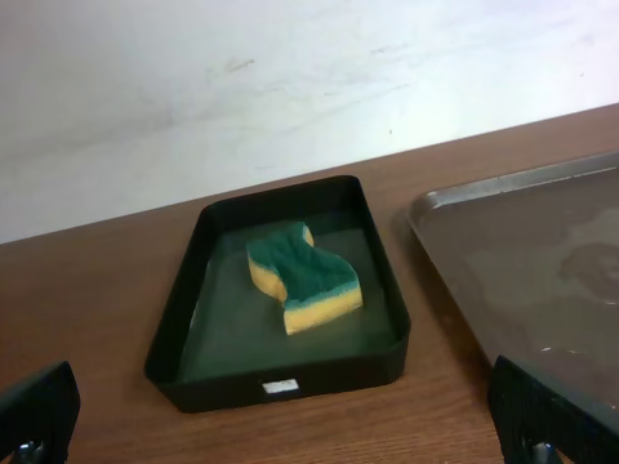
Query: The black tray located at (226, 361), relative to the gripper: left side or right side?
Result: left
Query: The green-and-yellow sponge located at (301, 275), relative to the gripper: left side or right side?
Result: right
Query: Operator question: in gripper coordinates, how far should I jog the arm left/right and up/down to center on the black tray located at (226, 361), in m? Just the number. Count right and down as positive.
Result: [-0.048, 0.165]
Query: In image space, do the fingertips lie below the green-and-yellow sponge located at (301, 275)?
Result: yes
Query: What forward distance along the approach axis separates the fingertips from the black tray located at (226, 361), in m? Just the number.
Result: 0.182
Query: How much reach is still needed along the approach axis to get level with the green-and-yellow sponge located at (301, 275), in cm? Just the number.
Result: 23.5
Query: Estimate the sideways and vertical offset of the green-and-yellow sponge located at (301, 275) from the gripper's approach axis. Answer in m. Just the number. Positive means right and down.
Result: [0.012, 0.117]
